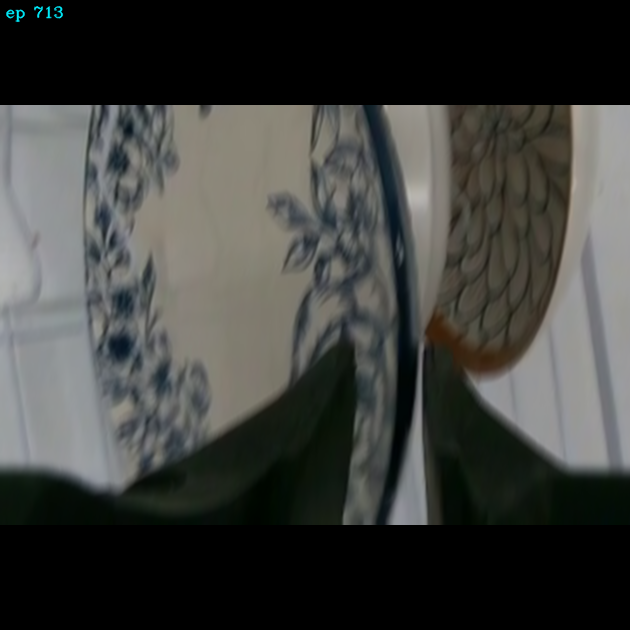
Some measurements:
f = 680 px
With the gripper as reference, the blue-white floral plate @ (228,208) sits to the left.
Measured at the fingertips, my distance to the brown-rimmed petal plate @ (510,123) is 16 cm.
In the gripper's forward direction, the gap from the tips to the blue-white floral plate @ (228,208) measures 7 cm.
